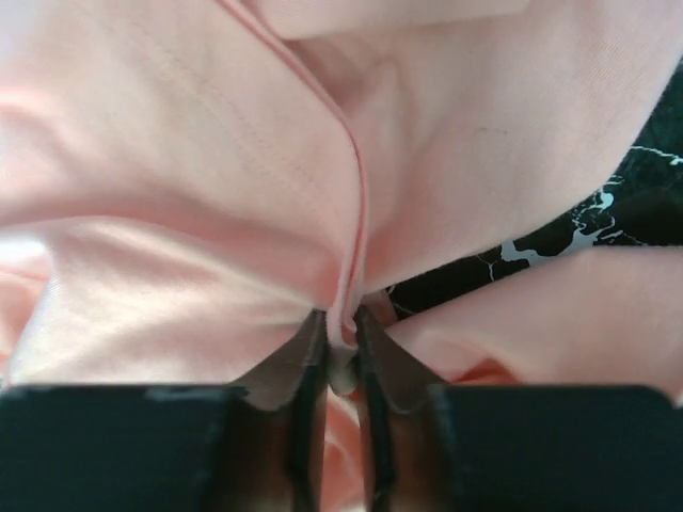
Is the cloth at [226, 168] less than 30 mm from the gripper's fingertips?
nope
